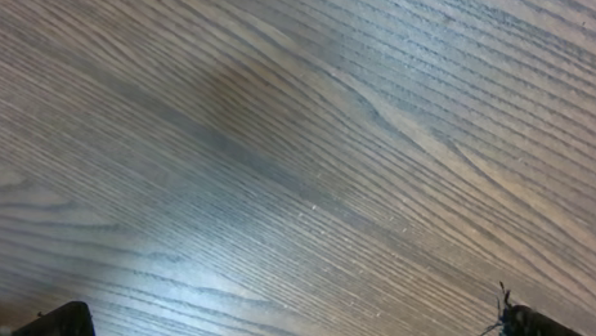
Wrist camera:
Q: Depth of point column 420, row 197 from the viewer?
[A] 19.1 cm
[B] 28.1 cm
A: [B]
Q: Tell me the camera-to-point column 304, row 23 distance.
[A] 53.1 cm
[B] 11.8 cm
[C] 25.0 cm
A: [C]
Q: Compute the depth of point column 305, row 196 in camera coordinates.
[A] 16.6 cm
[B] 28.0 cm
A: [B]
